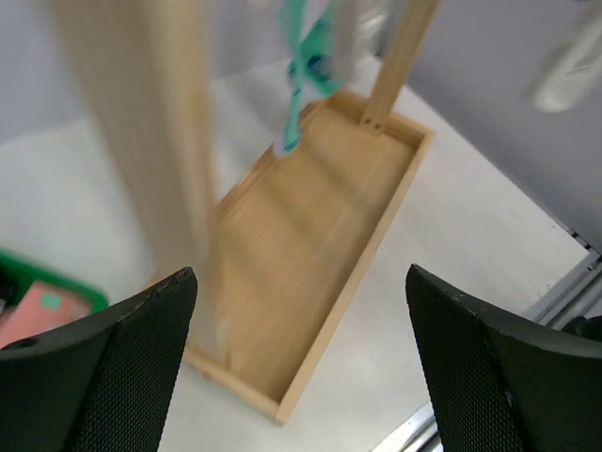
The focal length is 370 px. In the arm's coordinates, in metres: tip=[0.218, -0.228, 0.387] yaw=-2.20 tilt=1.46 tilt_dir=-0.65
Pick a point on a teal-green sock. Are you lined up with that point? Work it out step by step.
Teal-green sock: at (306, 56)
Where the gripper would land, going straight down: (266, 399)
Gap right in the picture ≈ 0.028 m
Gap up in the picture ≈ 0.408 m
Picture right, in the arm's axes = (cos(yaw), sin(yaw)) = (cos(-2.20), sin(-2.20)) = (-0.589, -0.808)
Picture up, in the arm's axes = (-sin(yaw), cos(yaw)) = (0.808, -0.589)
Move = gap right × picture right + gap up × picture up = 0.028 × (-0.589, -0.808) + 0.408 × (0.808, -0.589) = (0.313, -0.263) m
Target = tip + move = (0.218, -0.228) + (0.313, -0.263) = (0.531, -0.491) m
Distance to move = √(0.313² + (-0.263)²) = 0.409 m
Lined up (within 0.02 m)? 0.409 ≥ 0.02, so no
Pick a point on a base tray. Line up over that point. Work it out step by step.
Base tray: at (310, 245)
Where the gripper would land, going straight down: (266, 399)
Gap right in the picture ≈ 0.063 m
Gap up in the picture ≈ 0.235 m
Picture right, in the arm's axes = (cos(yaw), sin(yaw)) = (cos(-2.20), sin(-2.20)) = (-0.589, -0.808)
Picture up, in the arm's axes = (-sin(yaw), cos(yaw)) = (0.808, -0.589)
Move = gap right × picture right + gap up × picture up = 0.063 × (-0.589, -0.808) + 0.235 × (0.808, -0.589) = (0.153, -0.189) m
Target = tip + move = (0.218, -0.228) + (0.153, -0.189) = (0.371, -0.417) m
Distance to move = √(0.153² + (-0.189)²) = 0.243 m
Lined up to begin with (within 0.02 m)? 0.243 ≥ 0.02, so no
